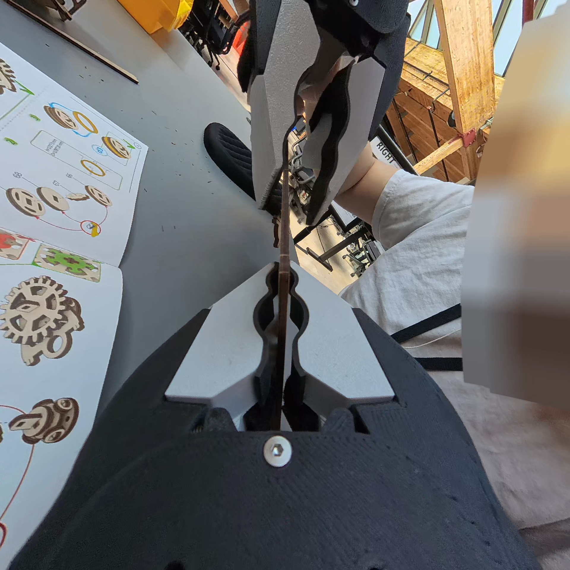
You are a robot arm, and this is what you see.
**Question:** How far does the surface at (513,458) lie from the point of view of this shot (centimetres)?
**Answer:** ~22.9 cm

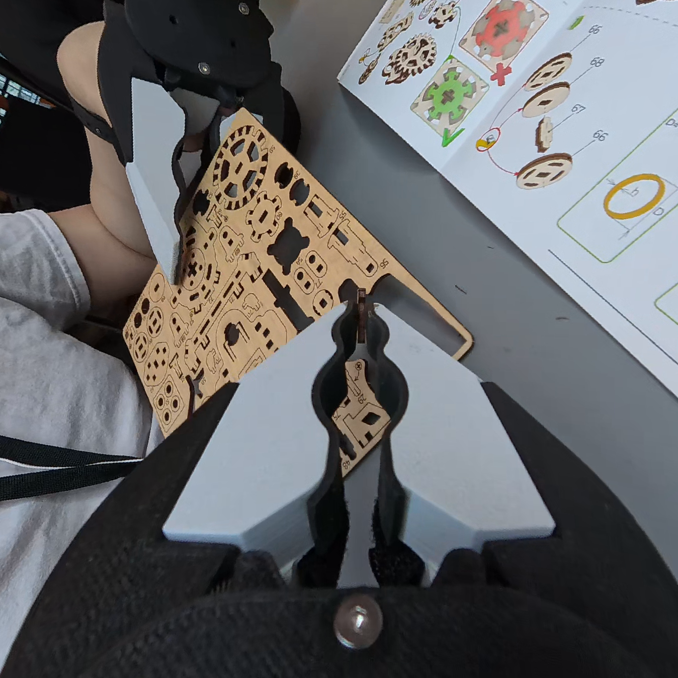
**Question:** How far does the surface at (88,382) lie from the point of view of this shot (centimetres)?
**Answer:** ~35.9 cm

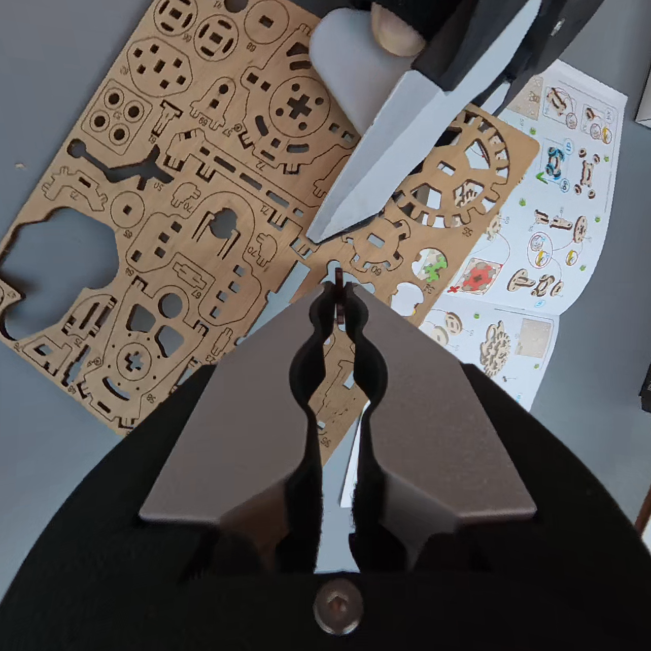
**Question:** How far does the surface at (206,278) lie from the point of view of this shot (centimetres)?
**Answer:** ~16.1 cm

